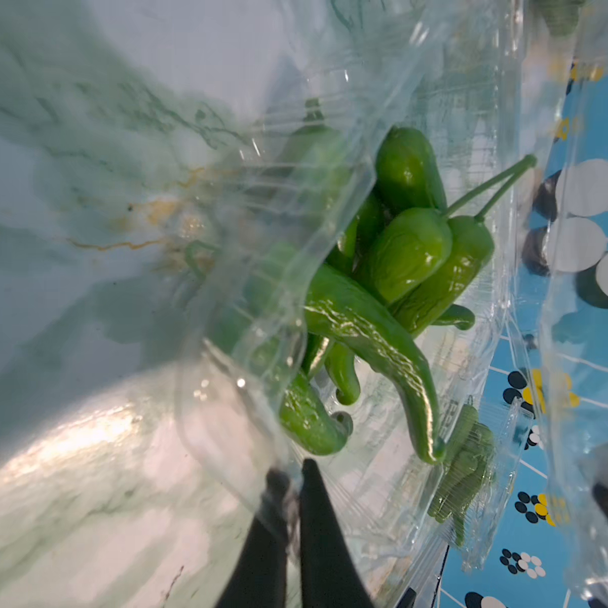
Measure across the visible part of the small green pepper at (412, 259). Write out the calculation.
Physical size ≈ 2.3 cm
Endpoints: (382, 231), (430, 276)
Size in pixels = sqrt((430 - 382)^2 + (276 - 231)^2) = 66 px
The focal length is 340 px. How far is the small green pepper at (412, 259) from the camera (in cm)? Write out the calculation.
Depth = focal length * physical size / size in pixels = 340 * 2.3 / 66 = 11.8 cm
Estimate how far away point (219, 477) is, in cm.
13.2
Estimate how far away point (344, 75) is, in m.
0.132
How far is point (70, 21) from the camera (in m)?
0.069
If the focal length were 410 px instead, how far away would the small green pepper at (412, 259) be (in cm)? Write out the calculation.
Depth = focal length * physical size / size in pixels = 410 * 2.3 / 66 = 14.3 cm
